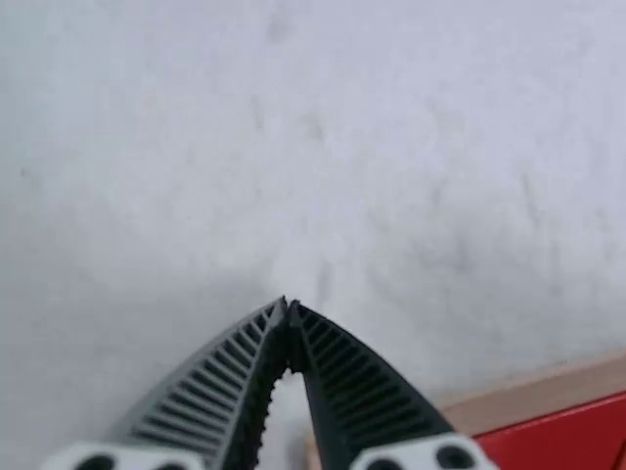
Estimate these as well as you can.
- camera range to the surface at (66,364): 5 inches.
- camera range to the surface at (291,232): 5 inches.
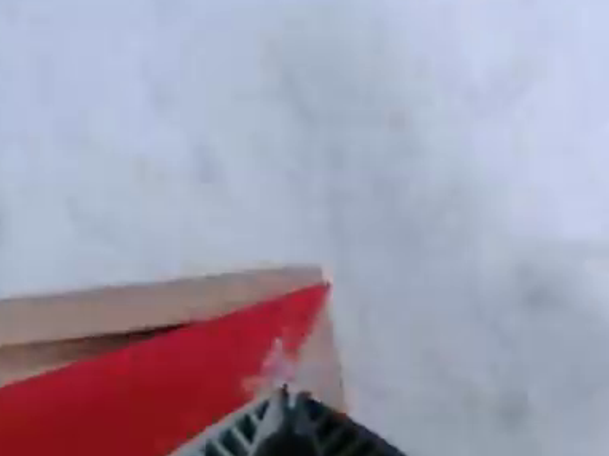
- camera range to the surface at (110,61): 7 inches.
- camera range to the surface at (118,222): 6 inches.
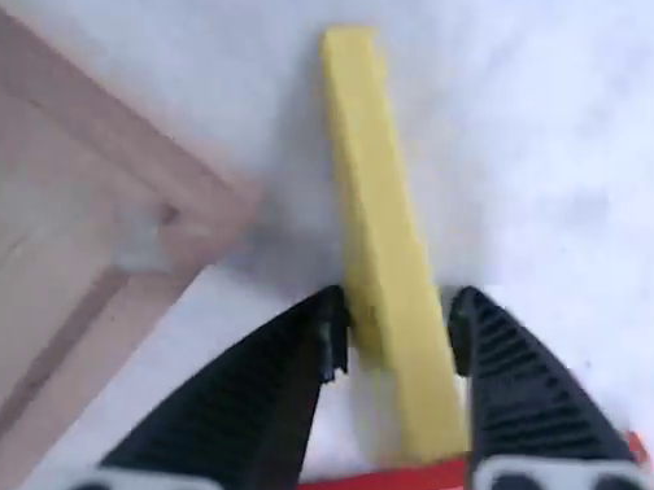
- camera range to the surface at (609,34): 4 inches.
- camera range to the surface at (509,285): 5 inches.
